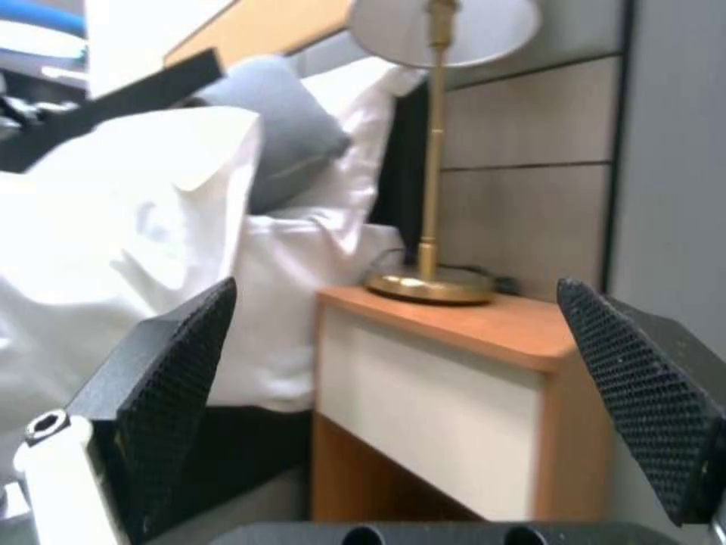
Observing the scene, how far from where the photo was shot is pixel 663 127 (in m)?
0.552

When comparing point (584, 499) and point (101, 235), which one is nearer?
point (101, 235)

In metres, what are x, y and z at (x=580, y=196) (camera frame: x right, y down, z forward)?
(0.382, -0.100, 0.639)

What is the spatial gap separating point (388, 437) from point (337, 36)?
2.699 feet

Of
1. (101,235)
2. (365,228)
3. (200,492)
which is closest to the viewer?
(101,235)

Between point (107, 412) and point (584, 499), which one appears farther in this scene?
point (584, 499)

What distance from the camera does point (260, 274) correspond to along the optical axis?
552 mm

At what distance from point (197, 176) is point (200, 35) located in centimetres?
150.2

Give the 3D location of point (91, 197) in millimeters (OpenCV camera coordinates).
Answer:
(-262, -54, 355)

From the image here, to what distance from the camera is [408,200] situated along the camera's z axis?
0.837 m

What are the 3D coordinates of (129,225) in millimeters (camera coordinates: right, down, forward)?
(-231, -36, 365)

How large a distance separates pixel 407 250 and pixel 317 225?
10.90 inches

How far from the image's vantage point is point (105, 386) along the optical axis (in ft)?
0.254

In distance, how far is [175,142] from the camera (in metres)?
0.390

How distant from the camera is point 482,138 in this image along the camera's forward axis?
0.755 metres

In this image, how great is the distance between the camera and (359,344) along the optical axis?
583 millimetres

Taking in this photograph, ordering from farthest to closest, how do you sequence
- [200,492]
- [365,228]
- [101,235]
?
1. [365,228]
2. [200,492]
3. [101,235]

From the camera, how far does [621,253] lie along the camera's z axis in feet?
1.984

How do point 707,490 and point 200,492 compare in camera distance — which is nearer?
point 707,490

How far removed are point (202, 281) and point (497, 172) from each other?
584 millimetres

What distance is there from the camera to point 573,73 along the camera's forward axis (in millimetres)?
628

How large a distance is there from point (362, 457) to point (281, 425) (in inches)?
7.36

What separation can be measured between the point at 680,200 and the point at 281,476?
0.717 metres
